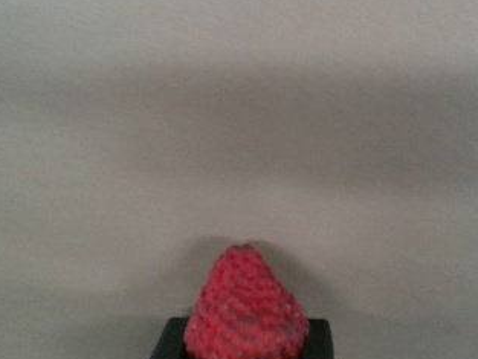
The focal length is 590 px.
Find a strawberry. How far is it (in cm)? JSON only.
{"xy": [246, 332], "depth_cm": 13.7}
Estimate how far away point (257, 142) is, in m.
0.152
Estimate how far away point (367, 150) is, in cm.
15.3
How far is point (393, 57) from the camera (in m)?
0.147
